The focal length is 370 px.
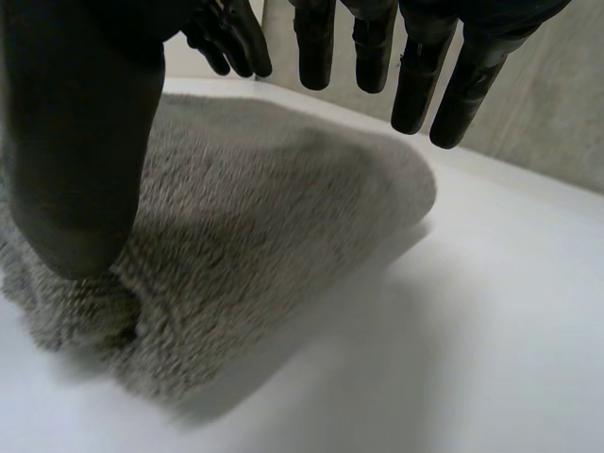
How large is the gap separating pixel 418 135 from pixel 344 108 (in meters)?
0.180

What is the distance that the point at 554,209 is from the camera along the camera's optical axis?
42.2 cm

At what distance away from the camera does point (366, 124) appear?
652mm

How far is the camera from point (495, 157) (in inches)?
23.02

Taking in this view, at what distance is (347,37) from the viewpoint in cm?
71.3

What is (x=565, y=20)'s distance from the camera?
0.490m

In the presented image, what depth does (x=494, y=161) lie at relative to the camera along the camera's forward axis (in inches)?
22.48

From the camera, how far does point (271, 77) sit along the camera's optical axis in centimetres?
87.4

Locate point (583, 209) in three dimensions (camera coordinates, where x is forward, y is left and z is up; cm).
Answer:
(44.3, -34.3, 1.7)

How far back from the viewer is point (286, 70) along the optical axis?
840mm

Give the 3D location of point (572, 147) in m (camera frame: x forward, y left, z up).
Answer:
(0.516, -0.384, 0.106)

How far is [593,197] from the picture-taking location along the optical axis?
487 mm

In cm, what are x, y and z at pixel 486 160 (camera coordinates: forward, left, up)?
(56.9, -28.9, 9.6)
